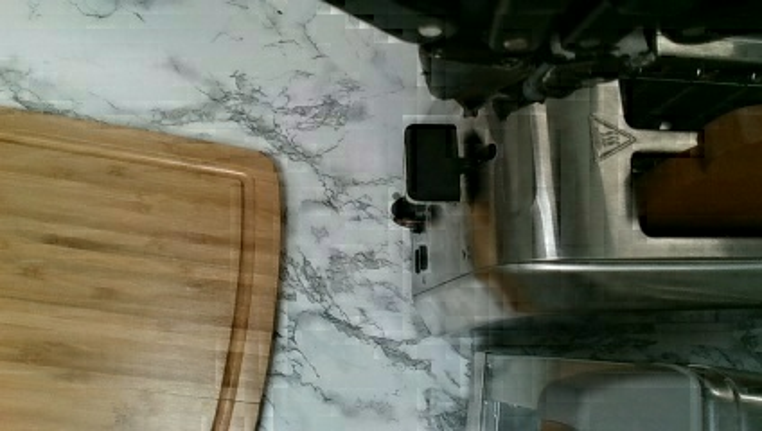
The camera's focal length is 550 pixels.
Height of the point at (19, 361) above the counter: 0.8 inches
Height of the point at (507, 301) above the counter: 6.1 inches
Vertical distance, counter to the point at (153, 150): 0.8 inches
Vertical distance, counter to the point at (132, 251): 0.7 inches
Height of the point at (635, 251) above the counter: 7.4 inches
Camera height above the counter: 15.8 inches
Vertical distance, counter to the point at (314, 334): 0.0 inches
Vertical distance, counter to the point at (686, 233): 7.3 inches
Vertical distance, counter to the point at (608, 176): 7.4 inches
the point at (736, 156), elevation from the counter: 8.6 inches
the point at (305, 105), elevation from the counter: 0.0 inches
